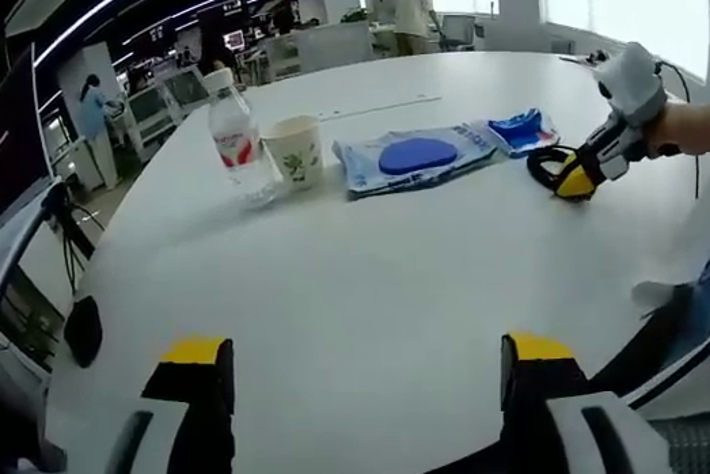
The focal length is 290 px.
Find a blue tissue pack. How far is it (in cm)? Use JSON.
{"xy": [521, 131], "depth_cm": 39.5}
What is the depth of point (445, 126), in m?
0.432
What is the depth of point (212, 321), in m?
0.224
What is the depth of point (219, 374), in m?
0.076
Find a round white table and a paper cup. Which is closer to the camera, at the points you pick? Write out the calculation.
Round white table: at (372, 284), depth ≈ 24.1 cm
Paper cup: at (293, 151), depth ≈ 32.9 cm
Comparison: 24.1 < 32.9
Closer to the camera: round white table
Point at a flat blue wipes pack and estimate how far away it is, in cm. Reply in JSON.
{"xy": [413, 154], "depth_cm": 37.7}
